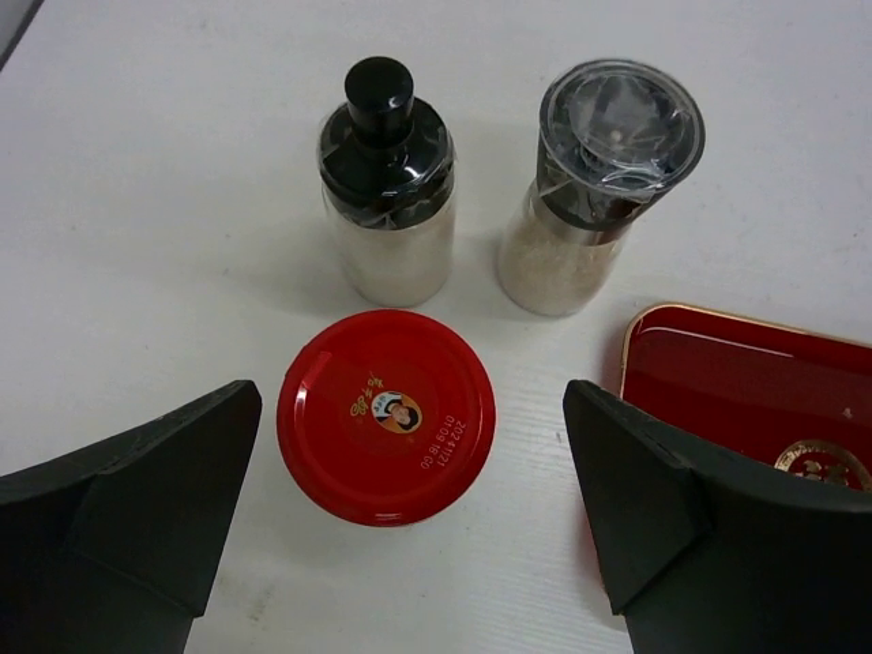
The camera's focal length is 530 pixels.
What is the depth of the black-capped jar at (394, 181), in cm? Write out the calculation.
Real span ≈ 5.4 cm
Edges: (323, 181), (453, 181)
Span in the image = 453 − 323 = 130 px
Depth = focal length × real span ÷ span in the image = 530 × 5.4 ÷ 130 = 22.0 cm
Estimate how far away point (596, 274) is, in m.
0.272
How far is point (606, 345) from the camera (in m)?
0.308
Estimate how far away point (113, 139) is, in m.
0.353
